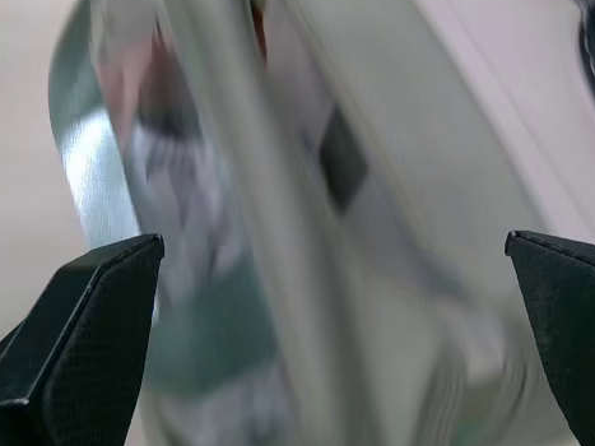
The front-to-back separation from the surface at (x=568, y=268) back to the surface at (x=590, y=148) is 323 mm.
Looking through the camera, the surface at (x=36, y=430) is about 57 mm away.
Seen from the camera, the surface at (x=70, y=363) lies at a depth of 63 mm.
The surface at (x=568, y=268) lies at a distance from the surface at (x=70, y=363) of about 77 mm.
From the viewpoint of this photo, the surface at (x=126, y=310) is 79 mm away.
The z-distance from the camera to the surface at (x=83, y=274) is 75 mm.
